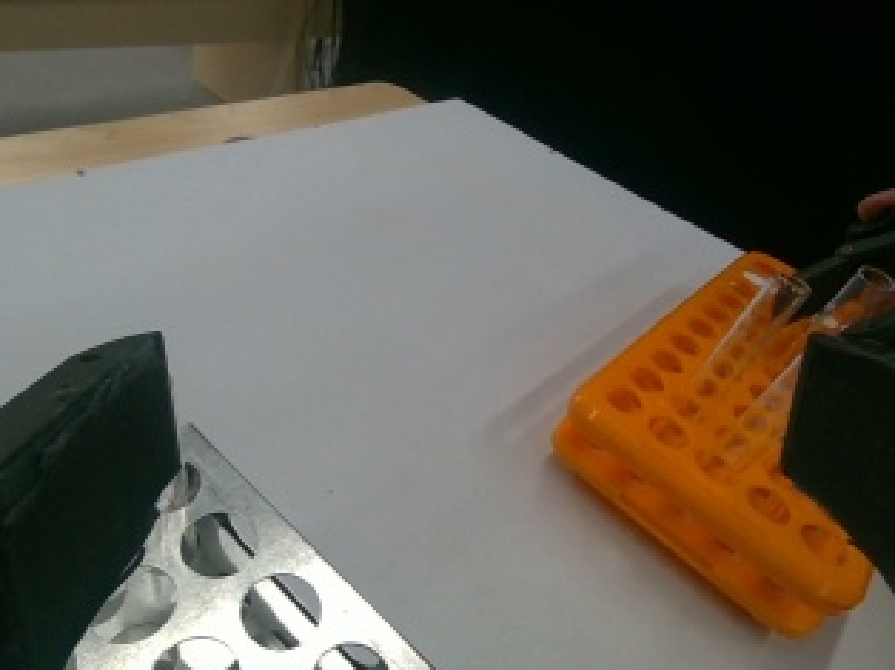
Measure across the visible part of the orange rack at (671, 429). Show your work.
True span ≈ 13.6 cm
Edge pixels: (649, 332), (861, 593)
Span in the image = sqrt((861 - 649)^2 + (593 - 332)^2) = 336 px
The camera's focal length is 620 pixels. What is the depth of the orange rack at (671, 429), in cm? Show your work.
Distance from the camera = focal length * true span / span in the image = 620 * 13.6 / 336 = 25.1 cm
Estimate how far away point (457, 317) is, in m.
0.367
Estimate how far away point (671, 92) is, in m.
1.097
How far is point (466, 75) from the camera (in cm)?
143.3
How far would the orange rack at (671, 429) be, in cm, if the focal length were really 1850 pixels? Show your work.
Distance from the camera = focal length * true span / span in the image = 1850 * 13.6 / 336 = 74.9 cm
